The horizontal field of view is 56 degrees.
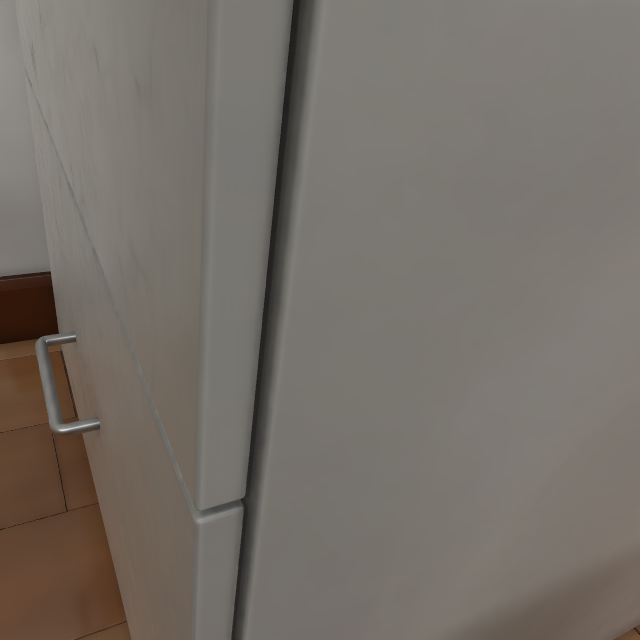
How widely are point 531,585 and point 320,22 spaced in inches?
14.73

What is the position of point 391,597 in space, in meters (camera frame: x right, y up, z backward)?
(0.035, -0.137, -0.296)

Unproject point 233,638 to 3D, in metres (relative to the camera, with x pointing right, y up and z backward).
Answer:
(-0.038, -0.140, -0.265)

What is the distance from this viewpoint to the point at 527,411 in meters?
0.252

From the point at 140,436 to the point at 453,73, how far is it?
216 millimetres

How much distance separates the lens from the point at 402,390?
20.4cm

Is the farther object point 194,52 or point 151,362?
point 151,362

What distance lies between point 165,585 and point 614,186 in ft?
0.839

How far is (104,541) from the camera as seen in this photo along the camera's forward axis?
0.611 meters

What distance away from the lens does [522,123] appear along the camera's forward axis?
16.1 centimetres

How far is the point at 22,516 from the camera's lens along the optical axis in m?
0.622

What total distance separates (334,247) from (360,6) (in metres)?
0.056

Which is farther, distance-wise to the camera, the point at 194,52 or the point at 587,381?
the point at 587,381

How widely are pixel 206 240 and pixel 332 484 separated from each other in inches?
4.39

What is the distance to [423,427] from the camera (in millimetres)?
223

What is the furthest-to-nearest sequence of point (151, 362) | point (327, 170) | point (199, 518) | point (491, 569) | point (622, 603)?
point (622, 603)
point (491, 569)
point (151, 362)
point (199, 518)
point (327, 170)

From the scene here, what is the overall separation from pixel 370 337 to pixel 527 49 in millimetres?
87

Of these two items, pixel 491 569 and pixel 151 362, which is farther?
pixel 491 569

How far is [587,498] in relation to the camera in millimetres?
342

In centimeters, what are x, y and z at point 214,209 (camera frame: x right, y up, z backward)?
(-2.5, 2.6, -14.0)

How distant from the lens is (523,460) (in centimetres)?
27.7

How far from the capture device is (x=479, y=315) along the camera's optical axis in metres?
0.200

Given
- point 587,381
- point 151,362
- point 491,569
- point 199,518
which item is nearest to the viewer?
point 199,518
